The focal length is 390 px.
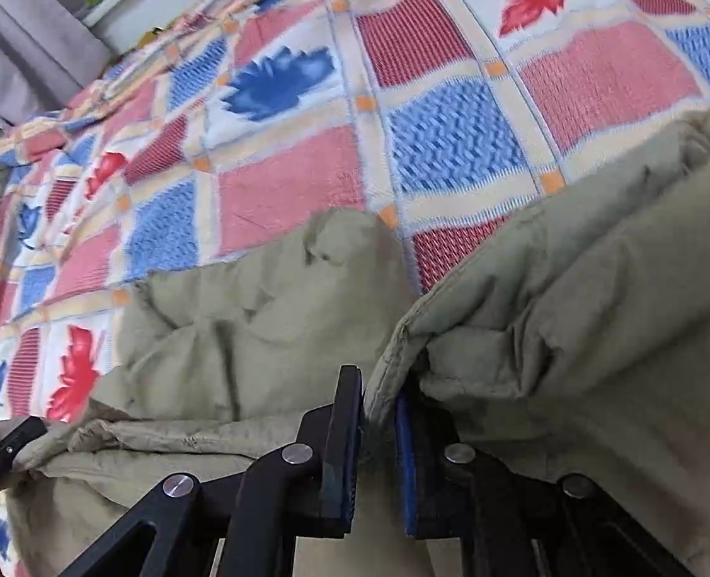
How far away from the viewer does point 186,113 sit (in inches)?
14.41

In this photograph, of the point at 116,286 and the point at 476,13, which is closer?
the point at 476,13

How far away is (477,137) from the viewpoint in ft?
0.840

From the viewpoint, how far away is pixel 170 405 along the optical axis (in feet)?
0.725

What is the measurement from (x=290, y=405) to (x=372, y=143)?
8.10 inches

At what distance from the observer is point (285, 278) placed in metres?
0.226

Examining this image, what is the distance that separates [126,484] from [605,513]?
222mm

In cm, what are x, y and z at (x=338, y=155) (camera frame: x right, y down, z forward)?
(-1.4, -10.6, 29.9)

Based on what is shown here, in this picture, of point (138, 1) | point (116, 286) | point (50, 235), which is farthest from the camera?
point (138, 1)

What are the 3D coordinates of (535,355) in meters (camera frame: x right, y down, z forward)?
(0.052, 0.020, 0.103)

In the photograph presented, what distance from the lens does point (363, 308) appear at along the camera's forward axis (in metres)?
0.179

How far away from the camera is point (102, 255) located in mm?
377

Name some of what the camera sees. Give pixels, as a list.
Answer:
- jacket (637, 306)

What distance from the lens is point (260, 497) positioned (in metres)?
0.063

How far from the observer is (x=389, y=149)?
0.282 m

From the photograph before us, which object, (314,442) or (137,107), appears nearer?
(314,442)

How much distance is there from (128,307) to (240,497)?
0.885ft

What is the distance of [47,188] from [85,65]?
0.510 meters
